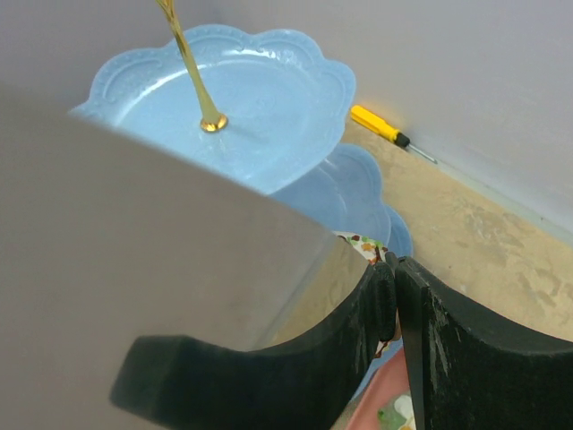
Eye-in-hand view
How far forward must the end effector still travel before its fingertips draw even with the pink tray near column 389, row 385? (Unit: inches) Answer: 0.4 inches
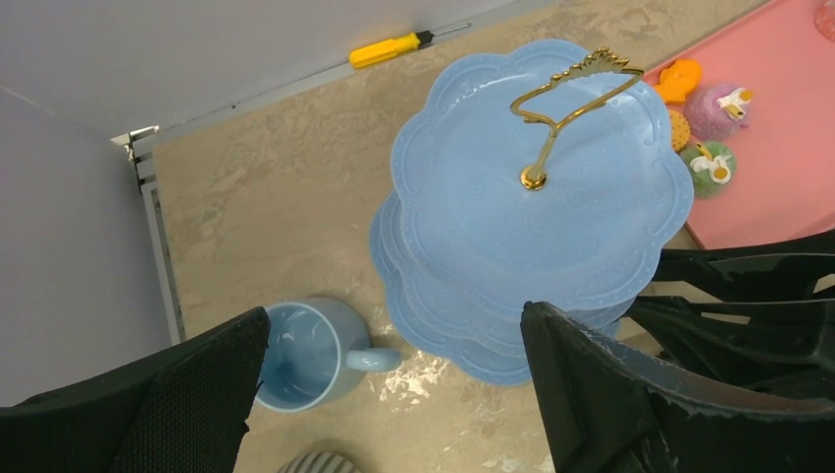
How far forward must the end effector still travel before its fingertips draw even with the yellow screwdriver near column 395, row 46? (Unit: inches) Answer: 16.4 inches
